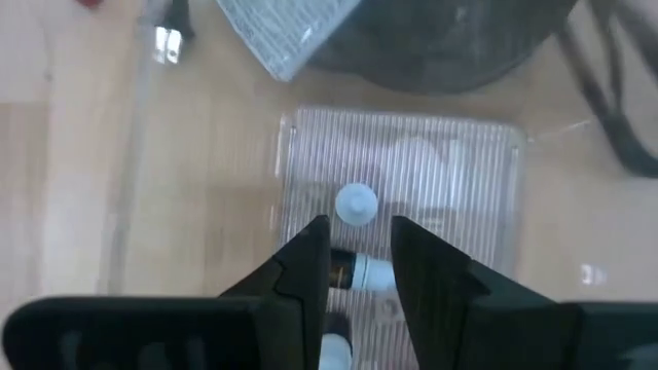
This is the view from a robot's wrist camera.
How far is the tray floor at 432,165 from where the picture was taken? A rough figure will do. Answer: 7 inches
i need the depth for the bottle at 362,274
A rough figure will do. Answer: 6 inches
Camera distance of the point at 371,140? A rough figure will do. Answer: 7 inches
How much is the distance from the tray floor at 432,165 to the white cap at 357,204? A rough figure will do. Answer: 2 inches
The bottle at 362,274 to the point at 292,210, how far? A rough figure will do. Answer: 2 inches
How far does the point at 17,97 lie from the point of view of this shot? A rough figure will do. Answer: 7 inches
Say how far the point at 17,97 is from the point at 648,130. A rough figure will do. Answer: 13 inches
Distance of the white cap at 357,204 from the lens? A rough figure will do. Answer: 6 inches
